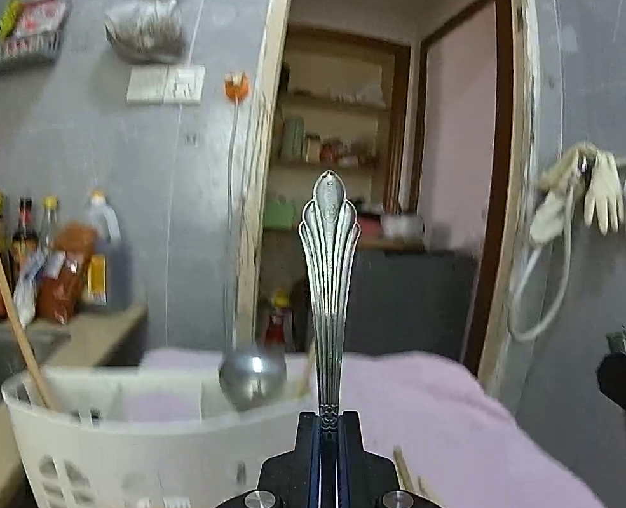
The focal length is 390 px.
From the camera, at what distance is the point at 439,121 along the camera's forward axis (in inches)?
72.11

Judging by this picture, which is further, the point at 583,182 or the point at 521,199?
the point at 521,199

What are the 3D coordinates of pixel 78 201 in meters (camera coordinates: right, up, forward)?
(-0.528, 0.141, 0.770)

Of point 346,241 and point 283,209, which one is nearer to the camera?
point 346,241

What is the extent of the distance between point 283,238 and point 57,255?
159.1cm

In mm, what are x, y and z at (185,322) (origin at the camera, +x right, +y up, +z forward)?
(-293, -150, 851)

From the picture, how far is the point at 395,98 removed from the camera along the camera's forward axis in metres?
2.131

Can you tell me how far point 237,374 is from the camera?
0.764 feet

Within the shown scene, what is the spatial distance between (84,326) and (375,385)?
0.543 metres

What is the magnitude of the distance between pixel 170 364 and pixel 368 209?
1.773m

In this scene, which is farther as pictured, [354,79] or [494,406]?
[354,79]

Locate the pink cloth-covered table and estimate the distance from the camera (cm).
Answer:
[481, 454], 34.6 cm

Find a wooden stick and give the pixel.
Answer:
[15, 321]

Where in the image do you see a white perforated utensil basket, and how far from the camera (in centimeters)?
(112, 461), 15.4 centimeters

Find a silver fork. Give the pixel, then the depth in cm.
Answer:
(330,277), 11.8 cm

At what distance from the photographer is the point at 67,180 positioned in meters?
0.760

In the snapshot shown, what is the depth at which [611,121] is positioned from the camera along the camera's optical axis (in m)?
0.762

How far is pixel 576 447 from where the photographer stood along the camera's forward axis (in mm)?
753

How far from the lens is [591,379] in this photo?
76.6cm

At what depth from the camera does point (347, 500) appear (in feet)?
0.240

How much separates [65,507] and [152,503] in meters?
0.058

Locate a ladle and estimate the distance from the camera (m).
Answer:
[252, 378], 0.232 m

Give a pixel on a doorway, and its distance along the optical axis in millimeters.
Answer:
(386, 200), 2175 millimeters
